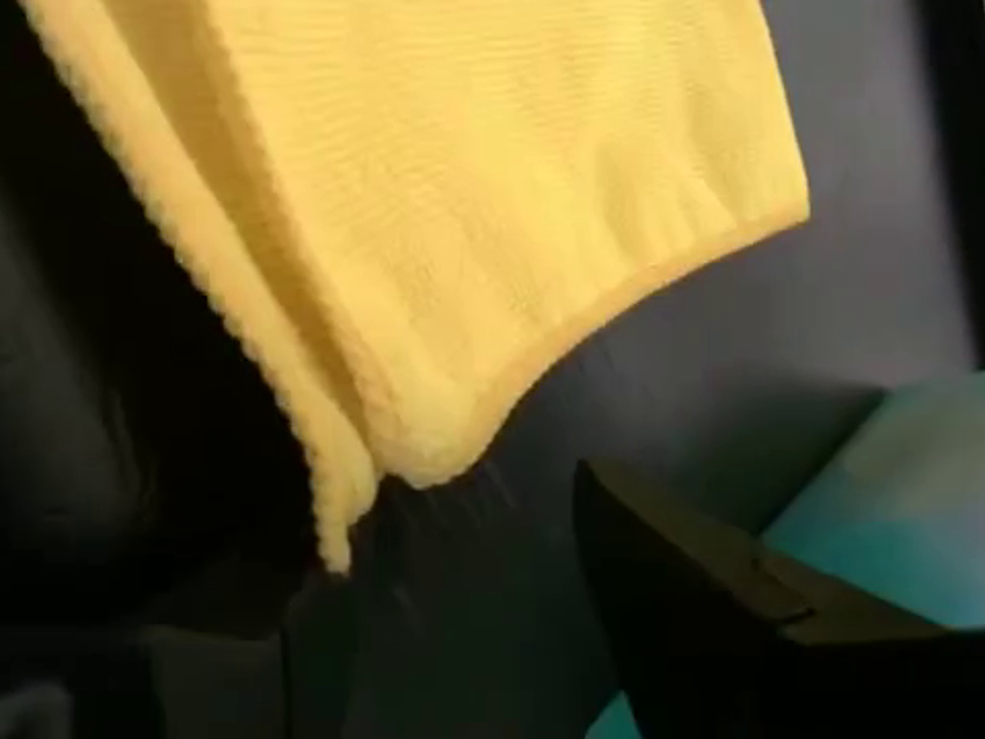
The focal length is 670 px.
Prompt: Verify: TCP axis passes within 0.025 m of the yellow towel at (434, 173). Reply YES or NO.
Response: NO

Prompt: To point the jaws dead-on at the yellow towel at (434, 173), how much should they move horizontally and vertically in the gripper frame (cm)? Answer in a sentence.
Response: The sideways and vertical offset from the gripper's axis to the yellow towel at (434, 173) is 0.6 cm left and 4.7 cm up.

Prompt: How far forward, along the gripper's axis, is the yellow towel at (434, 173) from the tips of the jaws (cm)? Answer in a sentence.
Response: The yellow towel at (434, 173) lies ahead of the gripper tips, along the gripper axis, by 2.5 cm.

